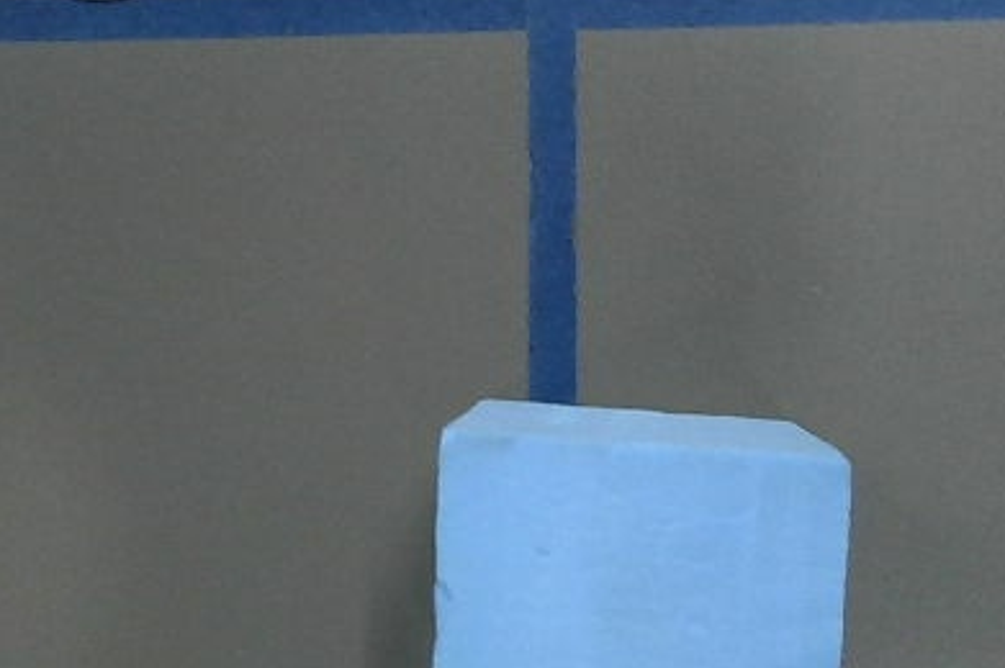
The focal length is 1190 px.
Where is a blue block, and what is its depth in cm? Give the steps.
Position in the image: (641, 563)
Opposite edges: (437, 616), (842, 636)
Span in pixels = sqrt((842 - 437)^2 + (636 - 616)^2) = 405 px
Actual span: about 5.9 cm
Distance = focal length * actual span / span in pixels = 1190 * 5.9 / 405 = 17.3 cm
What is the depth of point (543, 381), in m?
0.238
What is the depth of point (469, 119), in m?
0.243
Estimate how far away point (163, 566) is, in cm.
24.1
